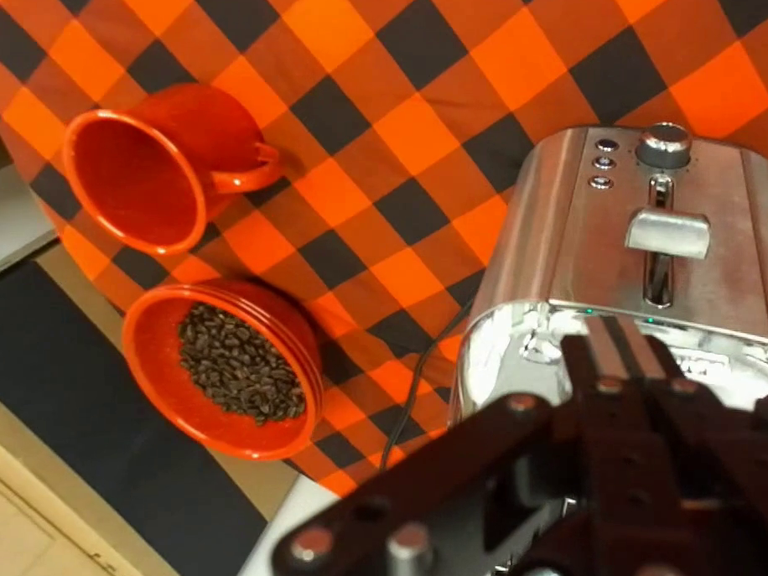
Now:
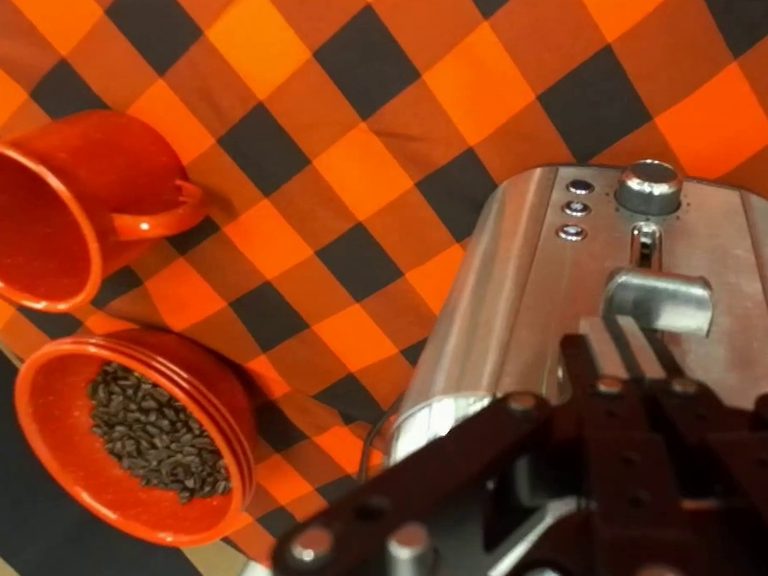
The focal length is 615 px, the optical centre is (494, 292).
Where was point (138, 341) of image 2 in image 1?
[223, 285]
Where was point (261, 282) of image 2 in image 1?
[326, 230]
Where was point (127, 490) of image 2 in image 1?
[210, 415]
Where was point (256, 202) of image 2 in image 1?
[323, 161]
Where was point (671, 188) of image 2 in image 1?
[682, 146]
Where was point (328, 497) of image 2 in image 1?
[378, 424]
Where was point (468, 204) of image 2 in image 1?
[508, 160]
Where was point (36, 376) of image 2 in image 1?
[140, 317]
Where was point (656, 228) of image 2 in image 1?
[669, 179]
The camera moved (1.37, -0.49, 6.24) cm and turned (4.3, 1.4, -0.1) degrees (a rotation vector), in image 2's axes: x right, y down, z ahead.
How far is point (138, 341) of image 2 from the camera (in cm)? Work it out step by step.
In image 1: (223, 285)
Lens distortion: small
With the camera's turn undone = (223, 285) rotated by (-4.3, -1.4, 0.1) degrees = (204, 331)
Disparity in x = 204 - 138 = 66 px
Pixels from centre = 204 - 494 = -290 px
Depth = (focal length · move right - pixels from centre · move ahead) / disparity = (615 · 1.37 - (-290) · 6.24) / 66 = (842.55 - (-1809.6)) / 66 = 2652.15 / 66 = 40.2 cm
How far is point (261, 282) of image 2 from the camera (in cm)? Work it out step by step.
In image 1: (326, 230)
Lens distortion: small
With the camera's turn undone = (326, 230) rotated by (-4.3, -1.4, 0.1) degrees = (311, 276)
Disparity in x = 311 - 261 = 50 px
Pixels from centre = 311 - 494 = -183 px
Depth = (focal length · move right - pixels from centre · move ahead) / disparity = (615 · 1.37 - (-183) · 6.24) / 50 = (842.55 - (-1141.92)) / 50 = 1984.47 / 50 = 39.7 cm
